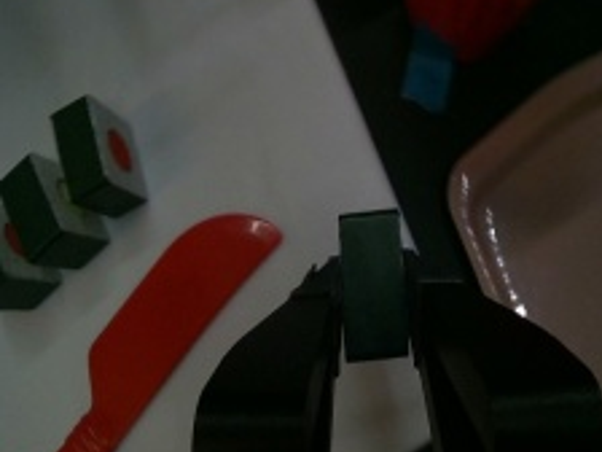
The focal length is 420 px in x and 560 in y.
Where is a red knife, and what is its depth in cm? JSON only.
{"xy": [205, 267], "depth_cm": 22.6}
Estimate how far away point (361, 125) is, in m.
0.229
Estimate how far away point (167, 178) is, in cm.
23.4
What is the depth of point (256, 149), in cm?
23.1
